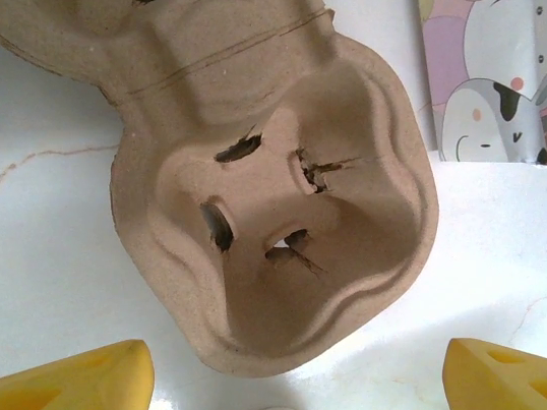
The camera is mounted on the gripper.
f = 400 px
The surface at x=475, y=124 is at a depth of 0.191 m.
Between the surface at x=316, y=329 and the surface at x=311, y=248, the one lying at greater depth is the surface at x=311, y=248.
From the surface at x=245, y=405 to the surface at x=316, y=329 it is 0.086 m.
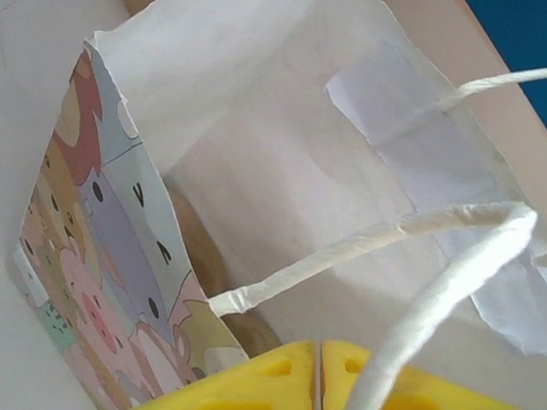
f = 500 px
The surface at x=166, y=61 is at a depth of 0.187 m.
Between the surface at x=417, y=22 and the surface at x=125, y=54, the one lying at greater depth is the surface at x=417, y=22.
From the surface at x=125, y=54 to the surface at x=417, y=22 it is 0.496 m.
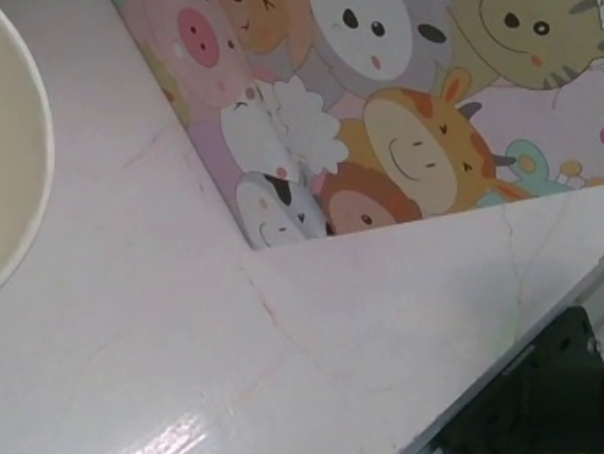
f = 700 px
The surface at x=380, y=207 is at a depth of 0.290 m.
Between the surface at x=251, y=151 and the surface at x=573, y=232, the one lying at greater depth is the surface at x=573, y=232.
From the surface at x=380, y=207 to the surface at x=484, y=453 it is 0.246 m.
